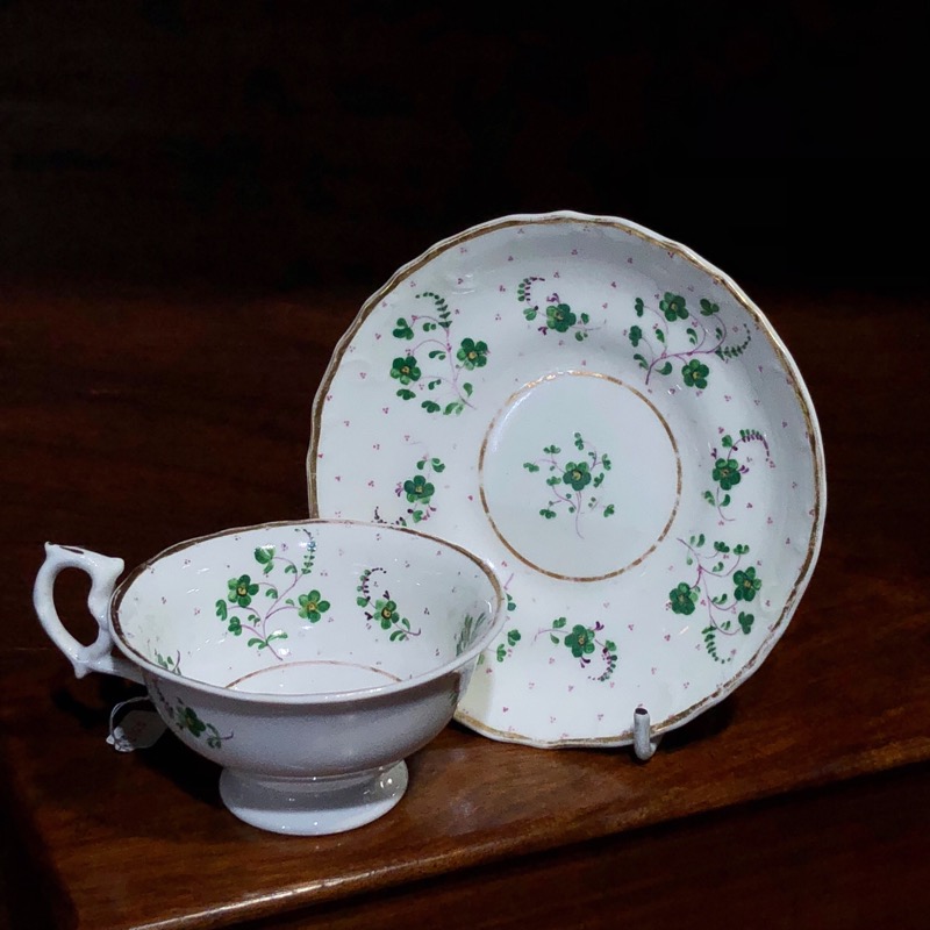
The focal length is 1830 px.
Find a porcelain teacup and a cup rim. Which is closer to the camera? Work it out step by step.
Porcelain teacup: at (292, 656), depth: about 49.9 cm
Cup rim: at (307, 695), depth: about 42.7 cm
Compare the depths: 42.7 < 49.9
Answer: cup rim
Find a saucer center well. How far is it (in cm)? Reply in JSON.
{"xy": [579, 476], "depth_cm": 50.2}
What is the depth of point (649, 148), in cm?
58.4
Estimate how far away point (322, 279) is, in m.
0.571
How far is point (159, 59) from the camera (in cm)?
54.0
